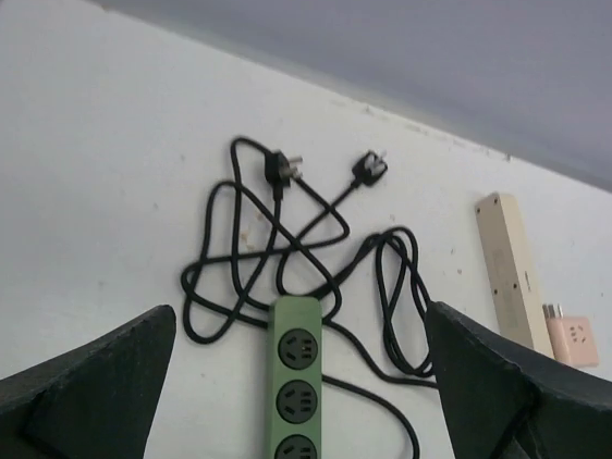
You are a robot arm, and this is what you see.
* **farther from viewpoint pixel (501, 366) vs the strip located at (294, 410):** strip located at (294, 410)
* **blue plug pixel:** not in this picture
